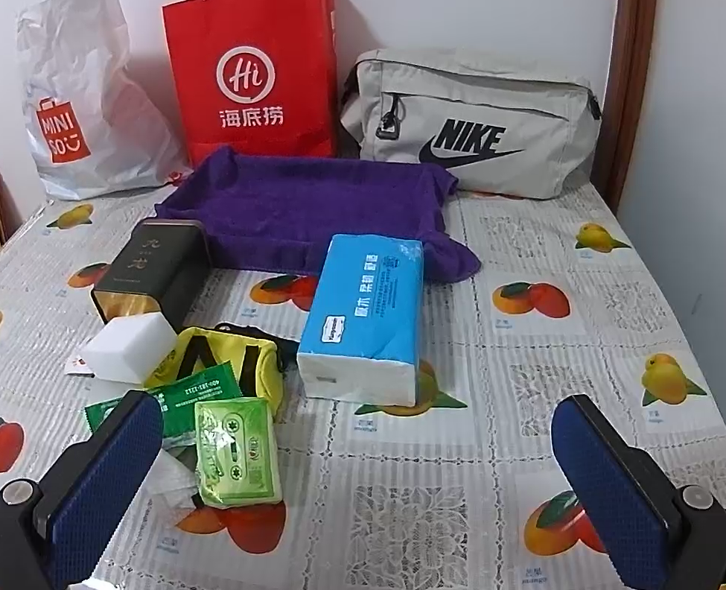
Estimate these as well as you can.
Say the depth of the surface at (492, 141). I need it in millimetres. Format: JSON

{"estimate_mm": 569}

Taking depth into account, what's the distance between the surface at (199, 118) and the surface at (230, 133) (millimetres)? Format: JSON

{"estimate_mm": 55}

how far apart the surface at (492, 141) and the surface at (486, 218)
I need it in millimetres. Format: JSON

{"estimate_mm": 106}

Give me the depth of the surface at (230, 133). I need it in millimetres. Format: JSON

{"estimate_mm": 628}

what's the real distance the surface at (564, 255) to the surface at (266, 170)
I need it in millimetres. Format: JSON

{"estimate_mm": 416}

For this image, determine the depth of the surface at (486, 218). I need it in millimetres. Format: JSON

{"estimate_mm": 566}

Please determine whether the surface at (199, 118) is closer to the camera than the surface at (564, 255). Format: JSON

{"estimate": false}

